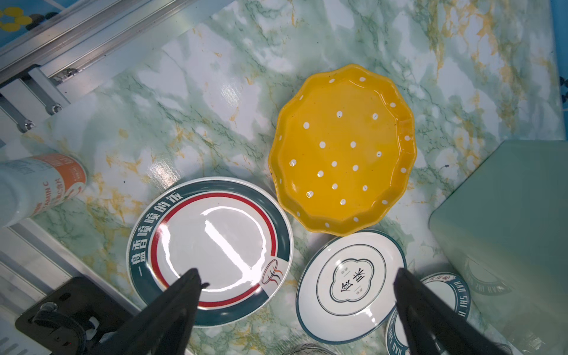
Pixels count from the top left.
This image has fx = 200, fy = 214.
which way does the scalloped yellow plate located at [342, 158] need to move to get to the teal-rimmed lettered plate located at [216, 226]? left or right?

Left.

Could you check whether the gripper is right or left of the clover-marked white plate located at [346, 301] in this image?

Left.

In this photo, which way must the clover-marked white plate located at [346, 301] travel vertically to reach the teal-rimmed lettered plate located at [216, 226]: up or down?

Up.

